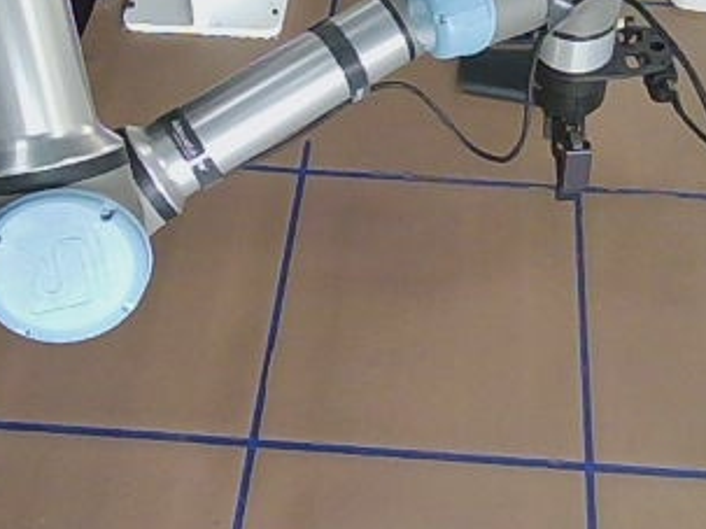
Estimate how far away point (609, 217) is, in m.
1.21
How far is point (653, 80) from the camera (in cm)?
82.8
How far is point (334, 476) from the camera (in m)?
1.00
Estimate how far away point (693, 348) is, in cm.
109.5
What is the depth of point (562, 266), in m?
1.16
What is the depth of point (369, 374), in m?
1.08
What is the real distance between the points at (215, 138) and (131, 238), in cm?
18.7
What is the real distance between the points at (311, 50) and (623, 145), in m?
0.64
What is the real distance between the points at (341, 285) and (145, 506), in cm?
35.7
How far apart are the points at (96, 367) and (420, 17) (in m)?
0.65
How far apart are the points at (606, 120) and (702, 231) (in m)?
0.23
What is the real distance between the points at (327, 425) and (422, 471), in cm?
12.8
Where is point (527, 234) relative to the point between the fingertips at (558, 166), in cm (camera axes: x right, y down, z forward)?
-0.4, 8.4, 22.8
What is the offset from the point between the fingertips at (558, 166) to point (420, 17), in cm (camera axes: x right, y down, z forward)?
-15.5, -11.6, -23.8
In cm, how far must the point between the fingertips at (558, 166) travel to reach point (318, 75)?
31.2
